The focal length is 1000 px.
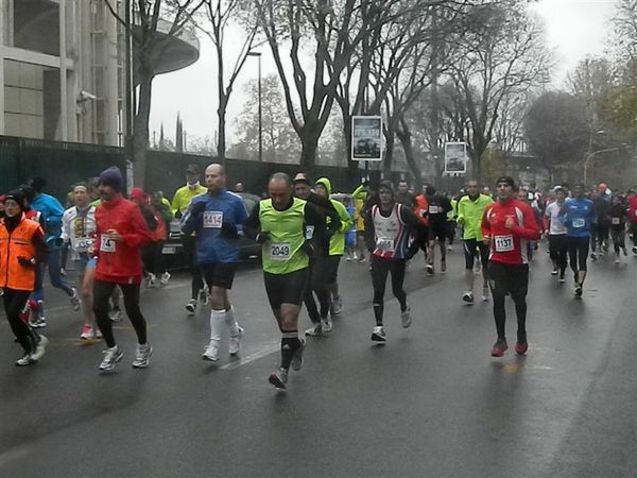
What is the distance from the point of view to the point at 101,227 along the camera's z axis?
8594 millimetres

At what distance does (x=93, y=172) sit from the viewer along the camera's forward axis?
1013 inches

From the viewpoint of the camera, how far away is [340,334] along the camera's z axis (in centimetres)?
1123

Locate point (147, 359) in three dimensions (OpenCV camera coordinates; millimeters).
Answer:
(-1551, 1090, 9008)

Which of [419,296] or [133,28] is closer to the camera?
[419,296]

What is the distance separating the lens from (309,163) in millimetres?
32062

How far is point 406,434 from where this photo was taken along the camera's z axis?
6.61 meters

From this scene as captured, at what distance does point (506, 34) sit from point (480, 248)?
63.0ft

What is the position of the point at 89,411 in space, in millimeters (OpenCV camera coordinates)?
(-1670, 1259, 7270)

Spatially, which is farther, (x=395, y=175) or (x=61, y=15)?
(x=395, y=175)

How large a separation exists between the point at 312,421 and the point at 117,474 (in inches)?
67.4

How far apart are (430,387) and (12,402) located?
3321 millimetres

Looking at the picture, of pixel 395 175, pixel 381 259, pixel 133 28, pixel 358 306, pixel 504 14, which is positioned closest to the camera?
pixel 381 259

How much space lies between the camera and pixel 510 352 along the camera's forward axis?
9.99 metres

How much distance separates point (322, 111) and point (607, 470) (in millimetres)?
27018

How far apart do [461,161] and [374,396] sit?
4444 cm

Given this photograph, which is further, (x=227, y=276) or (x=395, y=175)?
(x=395, y=175)

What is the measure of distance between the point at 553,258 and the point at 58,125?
72.8 feet

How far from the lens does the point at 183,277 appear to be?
59.8 ft

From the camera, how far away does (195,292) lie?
42.9 ft

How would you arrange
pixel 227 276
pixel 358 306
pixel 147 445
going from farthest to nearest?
pixel 358 306 > pixel 227 276 > pixel 147 445

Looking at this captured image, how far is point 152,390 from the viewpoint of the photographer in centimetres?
802

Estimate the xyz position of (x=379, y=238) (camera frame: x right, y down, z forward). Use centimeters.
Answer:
(67, -1, 1089)
